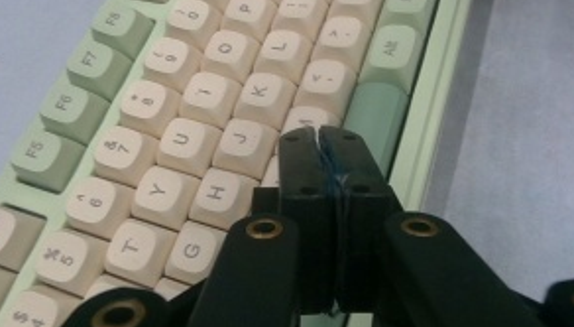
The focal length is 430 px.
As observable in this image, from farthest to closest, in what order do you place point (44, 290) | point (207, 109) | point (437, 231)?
1. point (207, 109)
2. point (44, 290)
3. point (437, 231)

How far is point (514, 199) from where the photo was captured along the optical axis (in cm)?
14.0

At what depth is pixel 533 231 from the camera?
13.4 centimetres

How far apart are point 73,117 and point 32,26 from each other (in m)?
0.123

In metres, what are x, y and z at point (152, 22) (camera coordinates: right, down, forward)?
(-0.052, -0.054, 0.171)

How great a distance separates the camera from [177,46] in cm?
15.5

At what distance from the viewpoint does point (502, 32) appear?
0.563 feet

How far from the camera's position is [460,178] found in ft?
0.484

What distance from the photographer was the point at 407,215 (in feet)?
0.264

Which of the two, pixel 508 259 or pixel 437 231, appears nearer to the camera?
pixel 437 231

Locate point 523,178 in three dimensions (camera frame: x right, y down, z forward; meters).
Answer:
(0.081, 0.005, 0.143)

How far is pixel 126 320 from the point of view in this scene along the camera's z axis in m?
0.062

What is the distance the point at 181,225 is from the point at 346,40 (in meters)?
0.082

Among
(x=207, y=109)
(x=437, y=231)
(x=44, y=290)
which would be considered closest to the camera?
(x=437, y=231)

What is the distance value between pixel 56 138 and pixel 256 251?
0.104 m

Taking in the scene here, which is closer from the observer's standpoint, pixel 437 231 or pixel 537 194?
pixel 437 231

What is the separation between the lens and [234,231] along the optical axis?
7.7cm

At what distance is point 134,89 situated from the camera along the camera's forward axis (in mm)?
149

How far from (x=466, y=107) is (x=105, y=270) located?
0.138m

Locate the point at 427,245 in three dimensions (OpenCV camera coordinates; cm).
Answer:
(2.4, 1.4, 7.2)

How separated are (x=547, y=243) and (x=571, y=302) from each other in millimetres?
83
